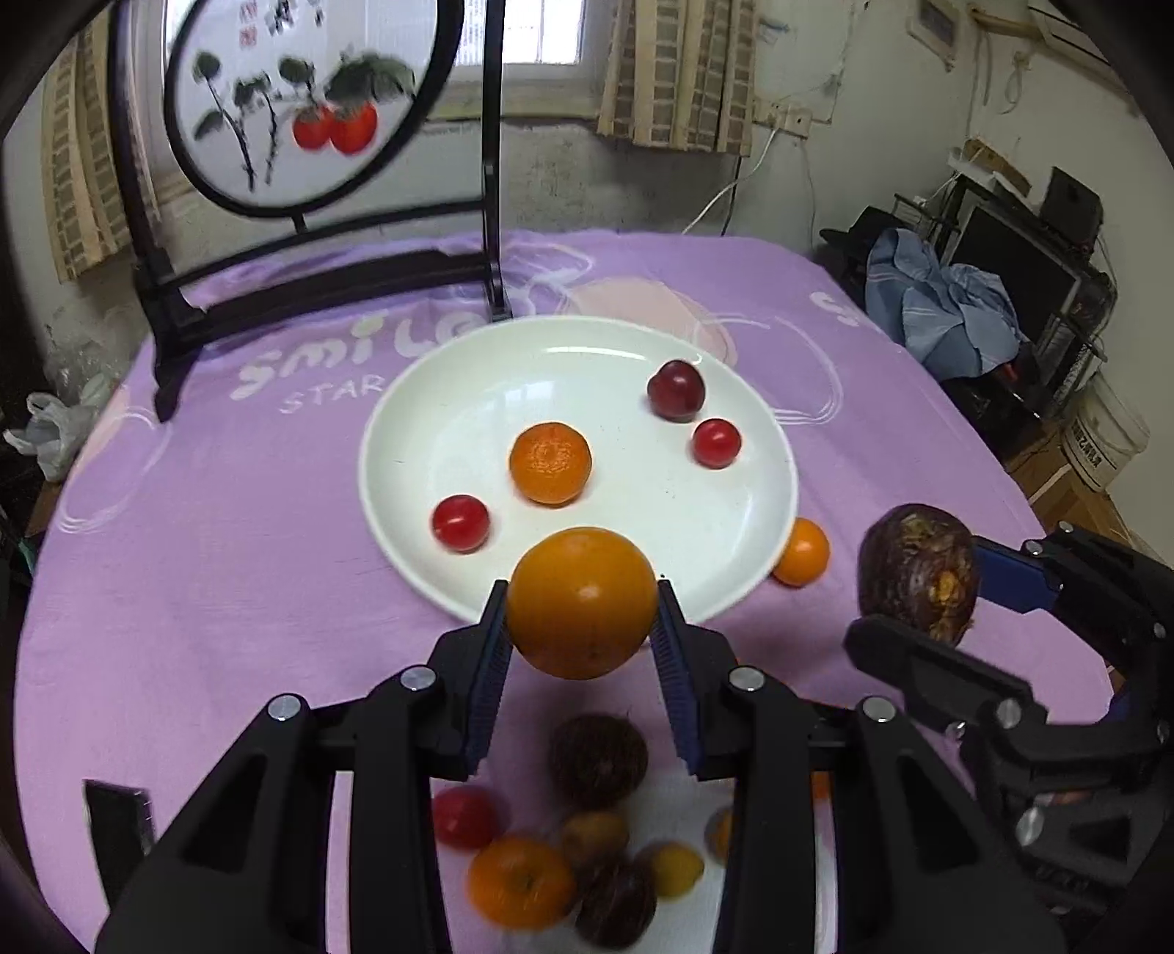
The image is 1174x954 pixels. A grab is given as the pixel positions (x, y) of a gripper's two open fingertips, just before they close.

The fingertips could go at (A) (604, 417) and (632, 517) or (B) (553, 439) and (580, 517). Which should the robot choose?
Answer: B

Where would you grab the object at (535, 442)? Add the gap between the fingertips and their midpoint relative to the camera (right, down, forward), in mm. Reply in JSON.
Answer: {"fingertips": [[480, 484], [616, 469]], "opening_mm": 78, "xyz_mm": [-18, -4, 255]}

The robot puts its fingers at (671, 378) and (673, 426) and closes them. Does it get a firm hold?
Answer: Yes

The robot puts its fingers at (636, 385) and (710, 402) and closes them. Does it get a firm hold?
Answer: Yes

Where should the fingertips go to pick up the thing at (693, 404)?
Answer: [[620, 398], [721, 404]]

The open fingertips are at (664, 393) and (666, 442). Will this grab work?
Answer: No

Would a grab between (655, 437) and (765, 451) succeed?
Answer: No

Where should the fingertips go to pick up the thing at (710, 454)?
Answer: [[677, 437], [745, 446]]

